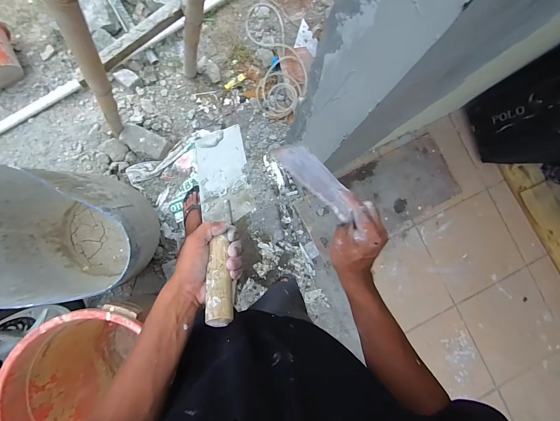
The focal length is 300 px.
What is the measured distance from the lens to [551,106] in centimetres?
99.3

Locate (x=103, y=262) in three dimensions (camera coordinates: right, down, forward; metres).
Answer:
(-0.812, 0.237, 1.361)

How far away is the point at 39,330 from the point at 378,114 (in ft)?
4.438

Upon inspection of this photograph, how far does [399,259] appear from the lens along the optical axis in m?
1.344

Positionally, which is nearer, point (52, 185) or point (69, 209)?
point (52, 185)

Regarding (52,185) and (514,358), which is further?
(514,358)

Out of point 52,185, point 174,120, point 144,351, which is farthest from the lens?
point 174,120

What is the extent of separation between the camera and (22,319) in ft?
3.698

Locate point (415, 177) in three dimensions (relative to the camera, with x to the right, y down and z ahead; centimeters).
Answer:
(62.9, -15.2, 137.7)

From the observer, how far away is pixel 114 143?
1.390m

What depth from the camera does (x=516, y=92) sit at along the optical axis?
1068mm

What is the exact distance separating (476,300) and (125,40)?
174.5 cm

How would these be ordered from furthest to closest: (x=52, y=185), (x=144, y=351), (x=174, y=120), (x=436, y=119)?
(x=174, y=120) → (x=436, y=119) → (x=52, y=185) → (x=144, y=351)

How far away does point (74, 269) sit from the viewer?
134.9cm

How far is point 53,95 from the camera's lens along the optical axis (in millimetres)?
1454

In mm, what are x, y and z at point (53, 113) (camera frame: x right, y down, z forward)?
(-1098, -467, 1434)

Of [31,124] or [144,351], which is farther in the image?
[31,124]

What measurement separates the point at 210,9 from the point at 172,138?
0.681 meters

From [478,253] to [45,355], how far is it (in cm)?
176.7

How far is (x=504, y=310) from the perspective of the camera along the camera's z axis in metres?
1.379

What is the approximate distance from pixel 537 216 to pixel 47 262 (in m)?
2.190

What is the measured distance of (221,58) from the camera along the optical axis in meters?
1.521

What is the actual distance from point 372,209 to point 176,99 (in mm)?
1393
